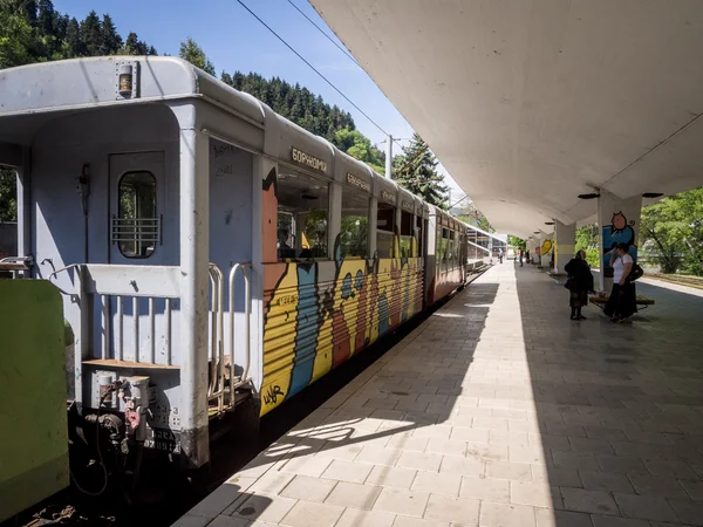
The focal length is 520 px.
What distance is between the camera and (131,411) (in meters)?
3.31

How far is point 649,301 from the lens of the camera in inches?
497

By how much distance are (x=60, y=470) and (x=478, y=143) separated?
12.1m

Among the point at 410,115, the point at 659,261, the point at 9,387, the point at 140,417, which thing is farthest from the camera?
the point at 659,261

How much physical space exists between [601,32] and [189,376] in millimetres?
5808

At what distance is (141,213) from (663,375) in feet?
21.8

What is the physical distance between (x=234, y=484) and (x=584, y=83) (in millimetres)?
7129

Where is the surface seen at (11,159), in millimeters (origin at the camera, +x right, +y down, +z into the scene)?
(-2844, -866, 4320)

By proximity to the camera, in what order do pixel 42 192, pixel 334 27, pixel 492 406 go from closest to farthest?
pixel 42 192
pixel 492 406
pixel 334 27

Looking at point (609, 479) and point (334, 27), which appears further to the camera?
point (334, 27)

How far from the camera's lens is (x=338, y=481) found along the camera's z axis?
3.61 metres

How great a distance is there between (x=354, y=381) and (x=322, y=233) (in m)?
2.00

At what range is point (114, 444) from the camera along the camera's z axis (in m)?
3.40

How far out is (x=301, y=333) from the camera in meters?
4.82

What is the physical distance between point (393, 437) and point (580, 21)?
4924 millimetres

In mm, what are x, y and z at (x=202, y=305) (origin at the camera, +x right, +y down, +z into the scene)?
(-968, 270, 3352)

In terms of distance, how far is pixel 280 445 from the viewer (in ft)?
13.9

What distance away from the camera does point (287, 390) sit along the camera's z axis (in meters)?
4.59

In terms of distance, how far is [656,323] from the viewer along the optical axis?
11.6 m

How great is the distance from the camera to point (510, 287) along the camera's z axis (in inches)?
901

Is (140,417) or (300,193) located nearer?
(140,417)

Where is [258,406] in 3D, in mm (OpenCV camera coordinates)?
(-729, 1123, 4047)

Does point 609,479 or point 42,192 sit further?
point 42,192
